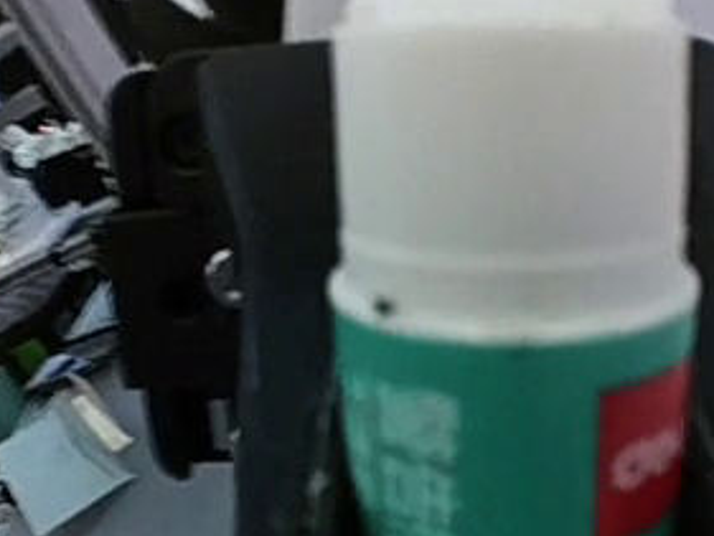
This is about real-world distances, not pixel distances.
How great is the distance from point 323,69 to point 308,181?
24 mm

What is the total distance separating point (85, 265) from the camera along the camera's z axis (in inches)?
55.16

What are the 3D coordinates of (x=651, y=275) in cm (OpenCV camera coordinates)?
(1.4, 0.0, 4.0)

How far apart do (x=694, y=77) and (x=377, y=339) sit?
6.3cm

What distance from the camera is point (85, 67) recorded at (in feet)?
2.661

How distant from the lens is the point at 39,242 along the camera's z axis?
1.427m

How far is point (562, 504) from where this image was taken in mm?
41

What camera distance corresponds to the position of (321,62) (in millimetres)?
96

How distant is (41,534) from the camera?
2.480ft

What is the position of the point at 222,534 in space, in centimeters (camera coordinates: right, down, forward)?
(-10.9, 20.6, 66.3)

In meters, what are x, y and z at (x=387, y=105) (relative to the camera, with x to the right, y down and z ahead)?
(0.001, -0.008, 0.041)

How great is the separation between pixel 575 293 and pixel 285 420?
20mm

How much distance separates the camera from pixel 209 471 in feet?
2.416

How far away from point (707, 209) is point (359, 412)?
0.037 m

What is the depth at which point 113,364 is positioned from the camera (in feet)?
3.250

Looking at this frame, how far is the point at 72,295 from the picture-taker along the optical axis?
165.5 centimetres

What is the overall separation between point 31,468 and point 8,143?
67.8 cm

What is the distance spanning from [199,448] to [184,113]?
0.171 feet
